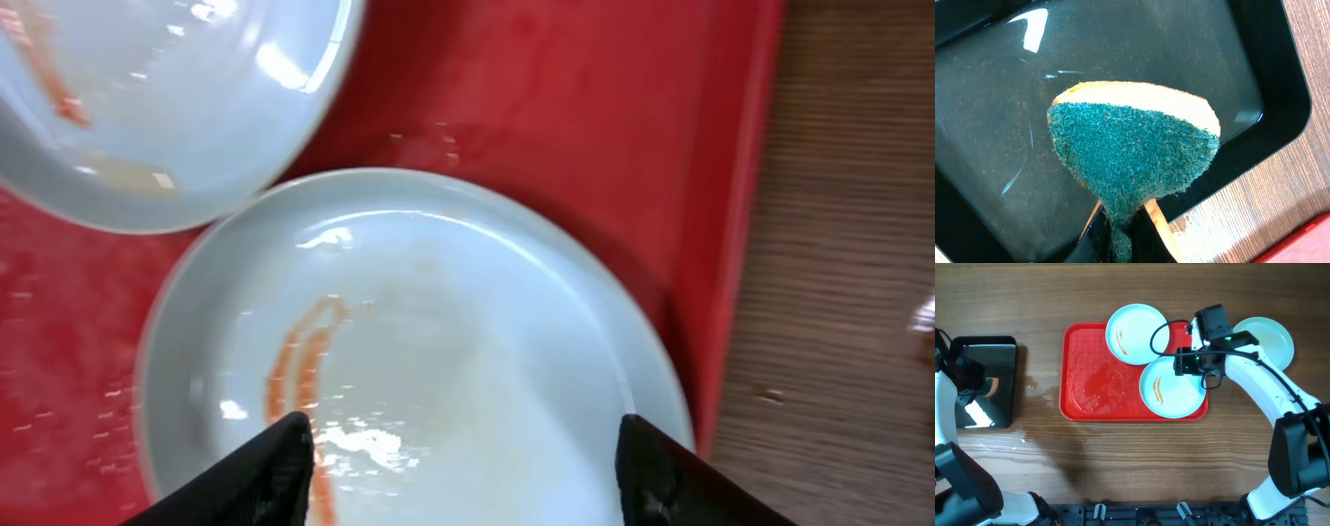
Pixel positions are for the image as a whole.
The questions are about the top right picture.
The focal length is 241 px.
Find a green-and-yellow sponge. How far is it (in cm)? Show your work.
Pixel: (1133, 148)
Edge pixels: (1081, 185), (1214, 112)
Span in pixels = sqrt((1214 - 1081)^2 + (185 - 112)^2) = 152 px
Actual span ≈ 4.8 cm
Distance = focal length * actual span / span in pixels = 241 * 4.8 / 152 = 7.6 cm
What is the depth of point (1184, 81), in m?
0.198
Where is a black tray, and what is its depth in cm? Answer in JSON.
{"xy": [974, 123], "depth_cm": 17.0}
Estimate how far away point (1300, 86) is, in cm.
17.9
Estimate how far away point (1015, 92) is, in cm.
17.2
